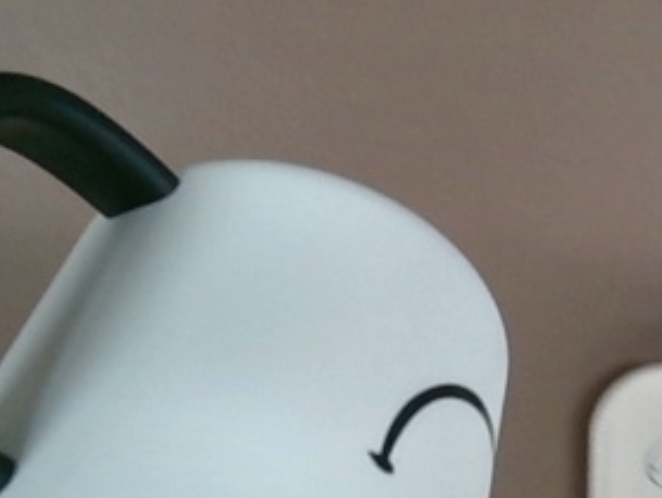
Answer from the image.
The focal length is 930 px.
distance from camera to the cup near <215, 396> (cm) ... 13.0
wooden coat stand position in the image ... Wooden coat stand not found
